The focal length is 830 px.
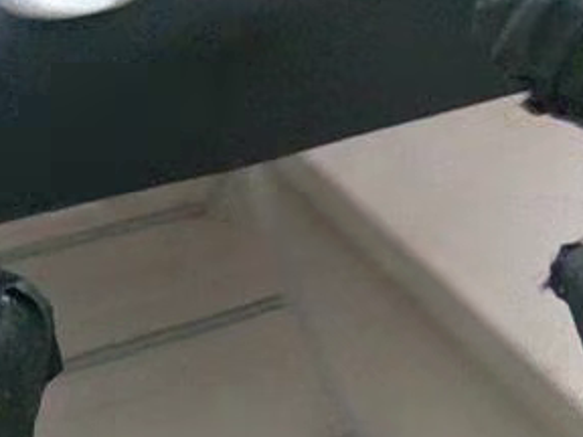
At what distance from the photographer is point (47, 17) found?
13.07 inches

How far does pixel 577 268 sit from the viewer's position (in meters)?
0.103

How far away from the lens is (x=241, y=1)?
0.369 metres

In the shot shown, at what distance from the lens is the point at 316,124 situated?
1.395ft
